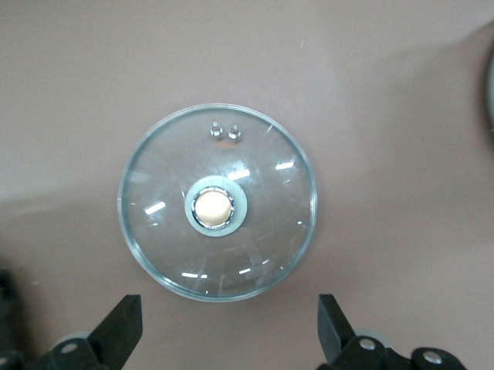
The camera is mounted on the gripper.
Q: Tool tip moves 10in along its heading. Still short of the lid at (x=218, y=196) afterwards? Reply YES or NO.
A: NO
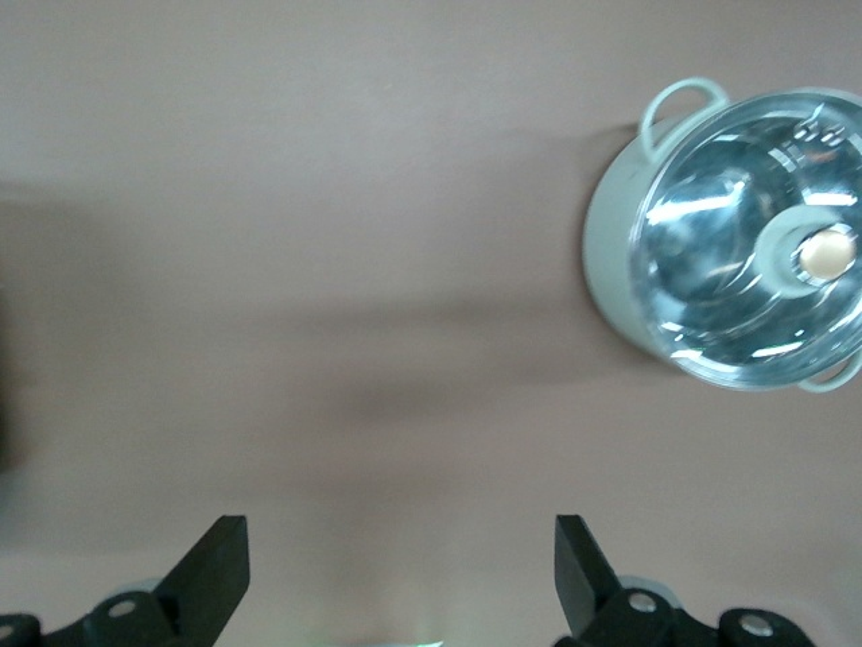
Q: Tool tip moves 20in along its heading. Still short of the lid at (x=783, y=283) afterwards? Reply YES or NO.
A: NO
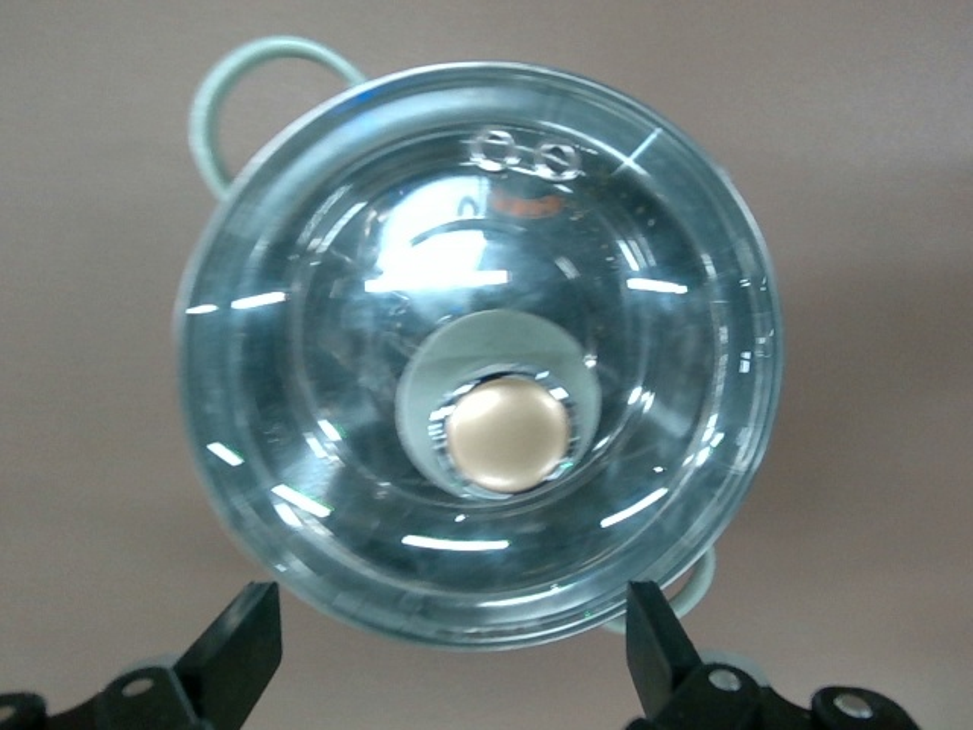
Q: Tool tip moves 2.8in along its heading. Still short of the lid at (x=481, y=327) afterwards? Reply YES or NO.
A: NO
